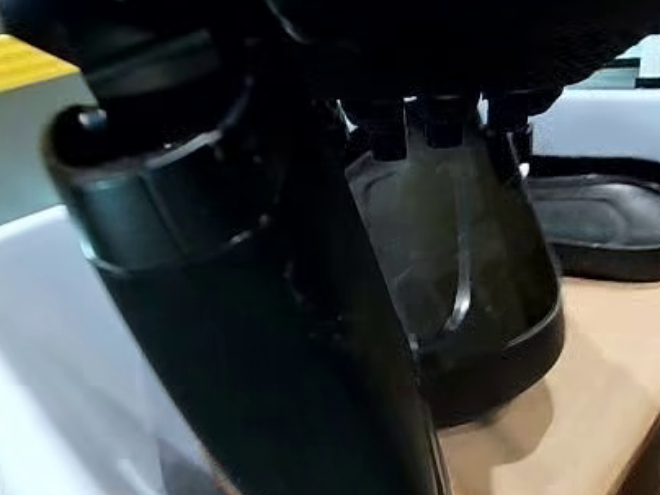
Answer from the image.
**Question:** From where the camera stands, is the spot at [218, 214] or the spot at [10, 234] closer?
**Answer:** the spot at [218, 214]

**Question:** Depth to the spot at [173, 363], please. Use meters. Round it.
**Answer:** 0.06 m

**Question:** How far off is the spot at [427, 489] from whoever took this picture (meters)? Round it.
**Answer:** 0.08 m

